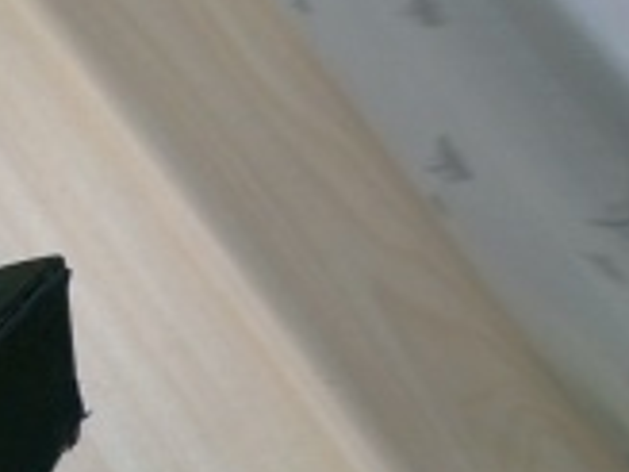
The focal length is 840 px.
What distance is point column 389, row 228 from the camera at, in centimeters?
36
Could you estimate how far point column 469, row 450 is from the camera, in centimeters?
34
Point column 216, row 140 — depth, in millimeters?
369
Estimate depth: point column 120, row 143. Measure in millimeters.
370
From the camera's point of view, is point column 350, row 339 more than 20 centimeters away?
Yes
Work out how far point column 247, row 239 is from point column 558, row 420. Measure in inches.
6
